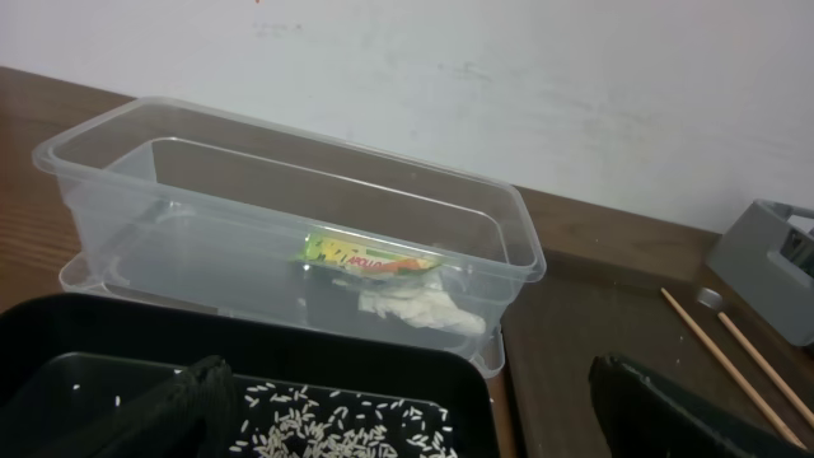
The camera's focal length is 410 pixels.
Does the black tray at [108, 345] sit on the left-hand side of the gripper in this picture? yes
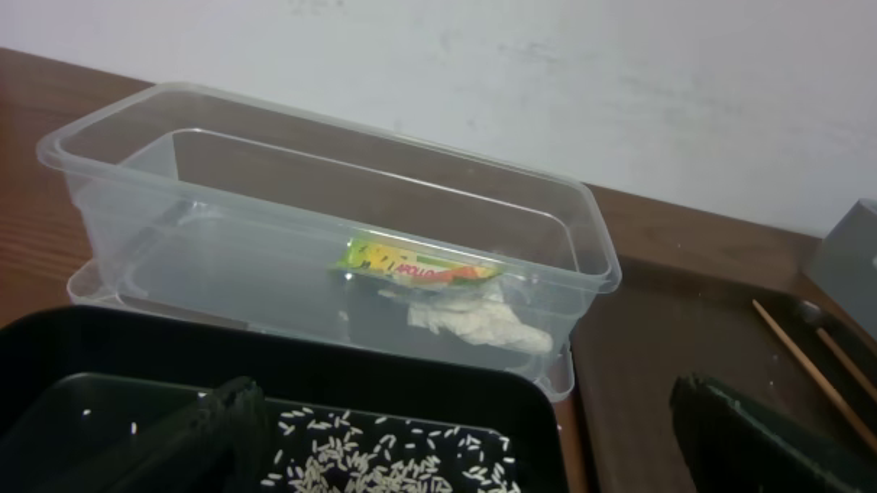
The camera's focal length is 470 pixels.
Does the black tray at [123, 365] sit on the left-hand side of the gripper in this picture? yes
